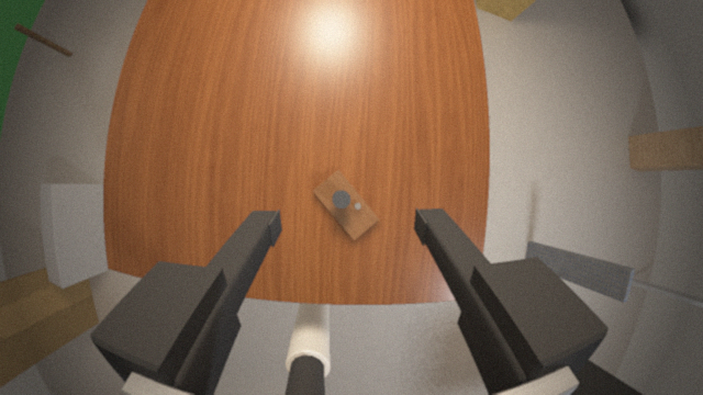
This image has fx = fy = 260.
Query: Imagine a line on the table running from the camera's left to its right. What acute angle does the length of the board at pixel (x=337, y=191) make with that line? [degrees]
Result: 51
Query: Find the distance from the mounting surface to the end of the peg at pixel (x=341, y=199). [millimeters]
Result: 33
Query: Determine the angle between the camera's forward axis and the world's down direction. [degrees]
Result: 5
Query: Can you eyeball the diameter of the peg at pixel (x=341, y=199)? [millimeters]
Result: 29
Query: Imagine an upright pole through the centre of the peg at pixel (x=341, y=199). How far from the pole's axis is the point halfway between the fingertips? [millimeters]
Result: 11
